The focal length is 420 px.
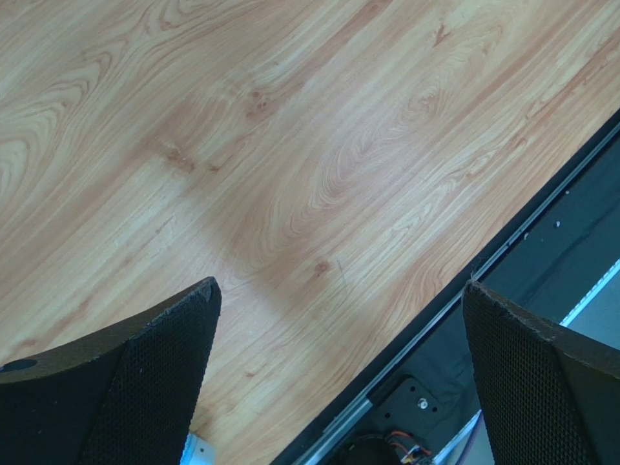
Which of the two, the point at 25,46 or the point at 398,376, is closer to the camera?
the point at 25,46

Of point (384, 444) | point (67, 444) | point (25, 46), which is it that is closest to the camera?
point (67, 444)

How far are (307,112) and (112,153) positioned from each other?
0.177 meters

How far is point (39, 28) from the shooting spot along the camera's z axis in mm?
357

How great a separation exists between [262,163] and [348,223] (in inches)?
4.06

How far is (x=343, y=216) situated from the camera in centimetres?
42.2

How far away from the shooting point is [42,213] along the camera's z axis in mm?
376

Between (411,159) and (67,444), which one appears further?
(411,159)

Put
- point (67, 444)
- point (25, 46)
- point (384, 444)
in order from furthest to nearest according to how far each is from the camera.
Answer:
point (384, 444), point (25, 46), point (67, 444)

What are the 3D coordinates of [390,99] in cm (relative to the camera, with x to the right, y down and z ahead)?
(8.1, -13.2, 41.4)

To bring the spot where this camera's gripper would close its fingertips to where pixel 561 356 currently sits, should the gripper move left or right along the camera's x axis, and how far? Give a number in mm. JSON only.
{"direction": "right", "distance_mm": 39}

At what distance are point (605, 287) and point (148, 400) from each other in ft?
1.839

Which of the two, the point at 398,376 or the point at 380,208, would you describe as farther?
the point at 398,376

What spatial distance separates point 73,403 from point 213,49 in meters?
0.366

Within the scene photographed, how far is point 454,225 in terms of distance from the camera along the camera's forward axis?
17.52 inches

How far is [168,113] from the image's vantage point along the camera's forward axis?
0.382 metres

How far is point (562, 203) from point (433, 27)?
0.246 meters

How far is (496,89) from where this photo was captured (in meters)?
0.431

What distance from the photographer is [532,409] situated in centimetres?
8.9

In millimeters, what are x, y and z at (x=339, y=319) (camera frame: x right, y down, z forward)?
(31, 91, 437)

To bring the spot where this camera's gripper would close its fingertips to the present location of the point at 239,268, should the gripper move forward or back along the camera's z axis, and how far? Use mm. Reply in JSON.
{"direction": "forward", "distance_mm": 263}

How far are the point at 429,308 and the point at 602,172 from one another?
10.33 inches

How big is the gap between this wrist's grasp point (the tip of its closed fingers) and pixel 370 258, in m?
0.289

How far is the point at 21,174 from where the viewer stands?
0.369 m

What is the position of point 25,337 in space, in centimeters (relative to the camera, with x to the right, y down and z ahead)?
(-25.1, 9.3, 38.8)

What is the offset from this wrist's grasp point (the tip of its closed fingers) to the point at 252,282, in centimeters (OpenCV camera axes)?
(-6.6, 2.8, 26.7)

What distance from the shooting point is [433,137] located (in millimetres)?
427
